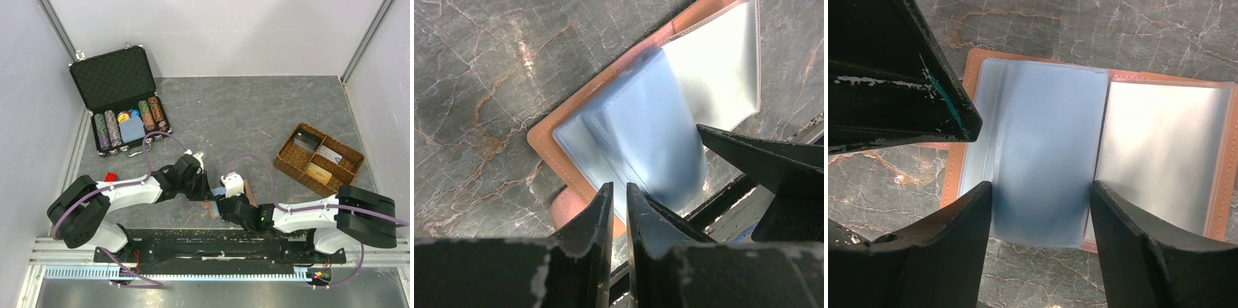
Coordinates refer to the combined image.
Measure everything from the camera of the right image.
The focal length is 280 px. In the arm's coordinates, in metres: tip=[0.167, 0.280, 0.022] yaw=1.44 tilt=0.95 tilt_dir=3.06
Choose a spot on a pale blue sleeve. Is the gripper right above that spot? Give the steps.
Pale blue sleeve: pixel (1046, 147)
Spot straight below the gripper: (1041, 186)
Error right in the image ≈ 0.003 m
Error up in the image ≈ 0.021 m
Image right, in the arm's axes = (cos(yaw), sin(yaw)) = (cos(1.44), sin(1.44)) = (0.130, 0.991)
Image up, in the arm's axes = (-sin(yaw), cos(yaw)) = (-0.991, 0.130)
Move = error right × image right + error up × image up = 0.003 × (0.130, 0.991) + 0.021 × (-0.991, 0.130) = (-0.020, 0.006) m
Goal = tip + move = (0.167, 0.280) + (-0.020, 0.006) = (0.147, 0.286) m
Distance to move = √((-0.020)² + 0.006²) = 0.021 m
Lined up (within 0.02 m)? 0.021 ≥ 0.02, so no
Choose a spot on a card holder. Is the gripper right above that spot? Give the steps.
Card holder: pixel (1106, 147)
Spot straight below the gripper: (1041, 186)
Error right in the image ≈ 0.035 m
Error up in the image ≈ 0.021 m
Image right, in the arm's axes = (cos(yaw), sin(yaw)) = (cos(1.44), sin(1.44)) = (0.130, 0.991)
Image up, in the arm's axes = (-sin(yaw), cos(yaw)) = (-0.991, 0.130)
Move = error right × image right + error up × image up = 0.035 × (0.130, 0.991) + 0.021 × (-0.991, 0.130) = (-0.016, 0.037) m
Goal = tip + move = (0.167, 0.280) + (-0.016, 0.037) = (0.151, 0.317) m
Distance to move = √((-0.016)² + 0.037²) = 0.040 m
Lined up (within 0.02 m)? 0.040 ≥ 0.02, so no
